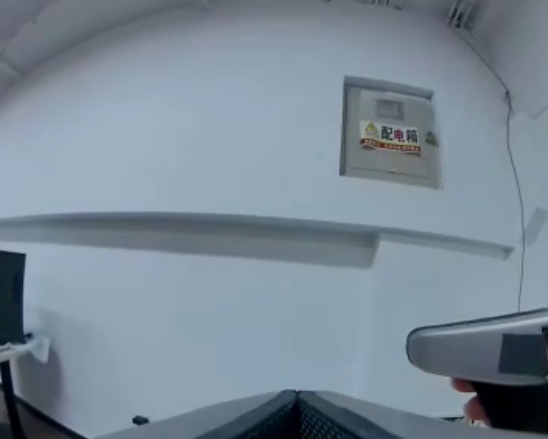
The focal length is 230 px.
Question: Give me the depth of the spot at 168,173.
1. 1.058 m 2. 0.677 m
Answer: 1

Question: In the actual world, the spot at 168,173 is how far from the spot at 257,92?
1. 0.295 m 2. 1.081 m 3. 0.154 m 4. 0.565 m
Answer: 4

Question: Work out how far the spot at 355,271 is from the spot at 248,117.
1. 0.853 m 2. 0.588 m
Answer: 1

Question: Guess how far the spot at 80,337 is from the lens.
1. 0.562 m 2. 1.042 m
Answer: 2

